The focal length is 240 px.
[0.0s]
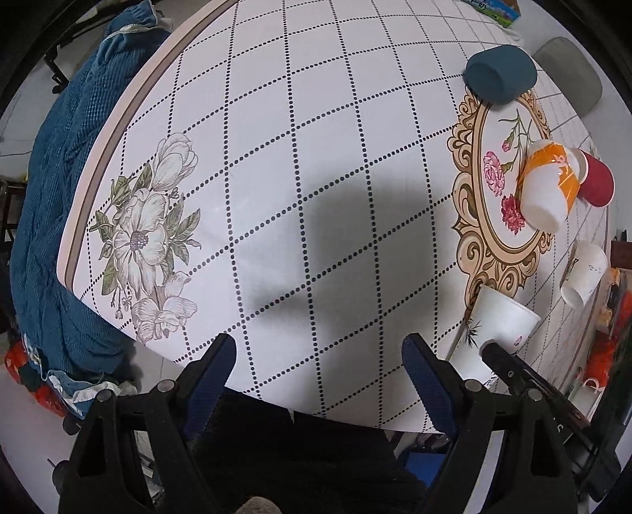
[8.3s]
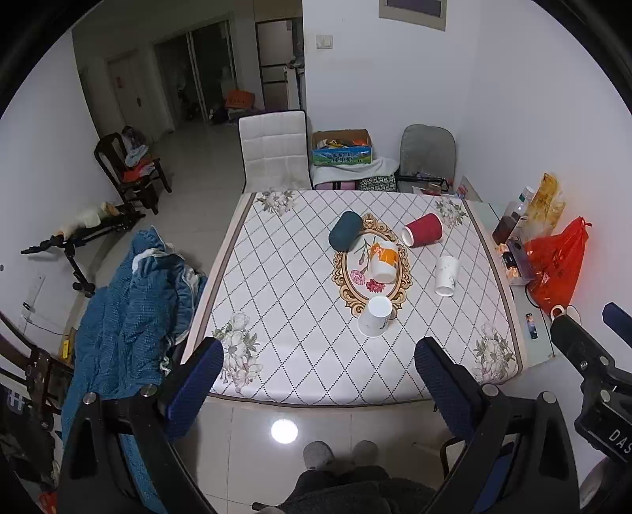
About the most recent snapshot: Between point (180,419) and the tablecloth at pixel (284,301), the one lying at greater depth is the tablecloth at pixel (284,301).
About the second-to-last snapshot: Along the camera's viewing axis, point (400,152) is 192 mm out.
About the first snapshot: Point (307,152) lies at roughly 185 mm from the camera.
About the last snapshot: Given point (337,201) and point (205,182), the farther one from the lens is point (205,182).
